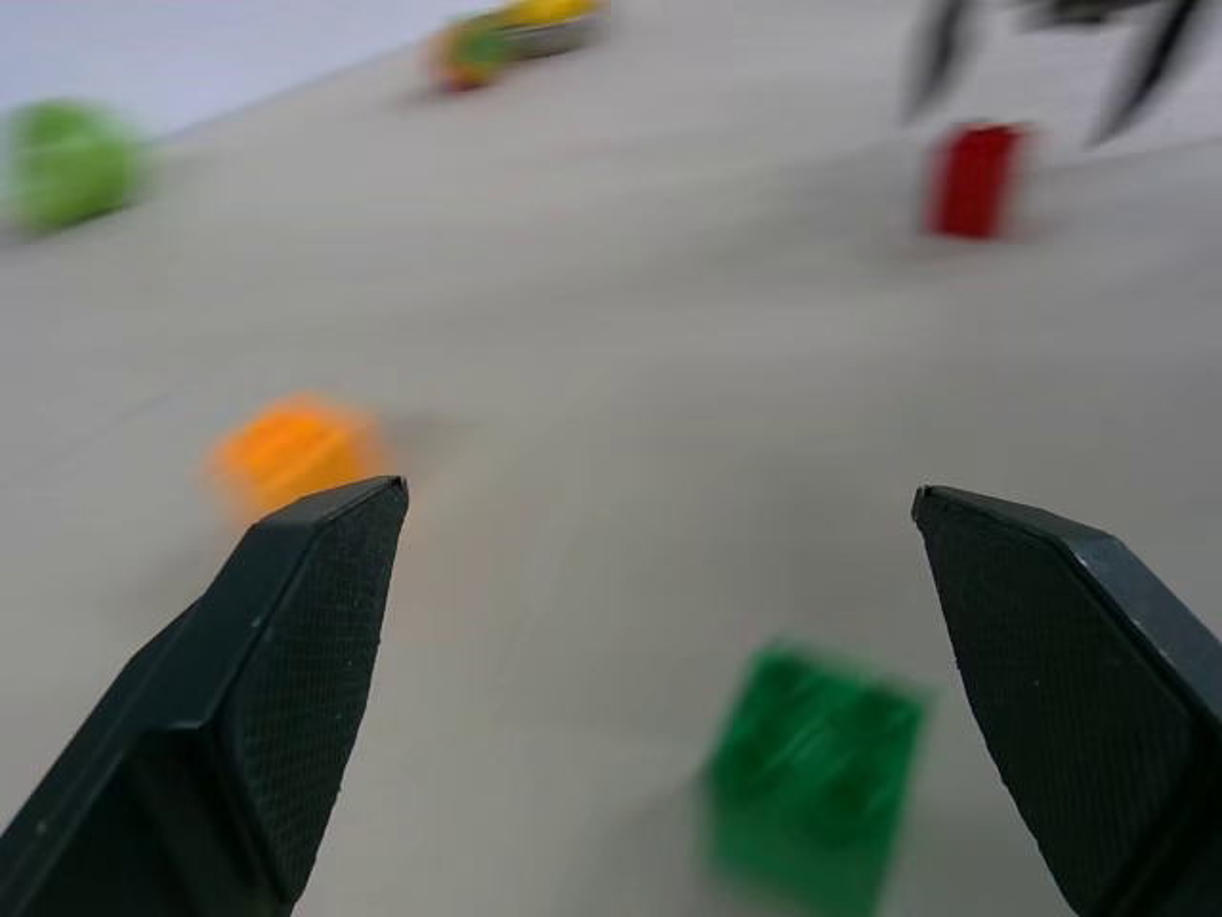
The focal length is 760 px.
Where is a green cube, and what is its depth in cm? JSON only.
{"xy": [816, 749], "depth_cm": 11.9}
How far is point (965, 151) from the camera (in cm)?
28.9
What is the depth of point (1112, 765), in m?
0.065
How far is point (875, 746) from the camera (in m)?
0.118
